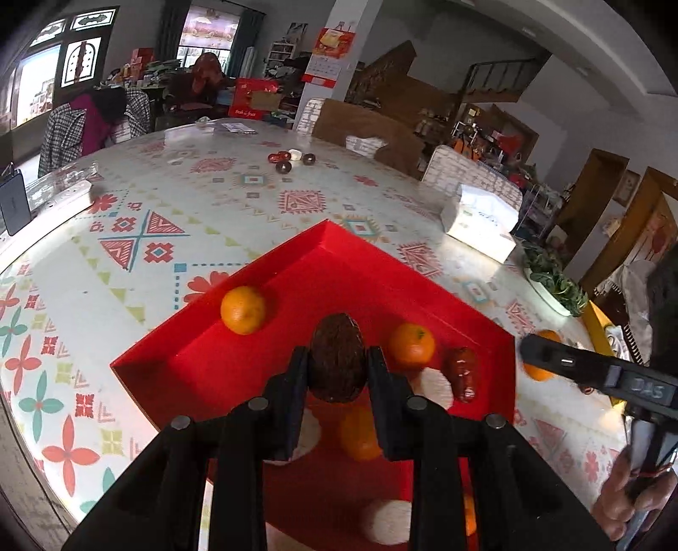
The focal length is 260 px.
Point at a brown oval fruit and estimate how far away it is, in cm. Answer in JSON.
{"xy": [337, 360], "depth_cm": 10.7}
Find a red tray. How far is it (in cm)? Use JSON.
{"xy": [271, 292], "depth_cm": 21.1}
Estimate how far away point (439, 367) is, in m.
0.205
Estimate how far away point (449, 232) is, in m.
0.420
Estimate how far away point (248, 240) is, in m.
0.256
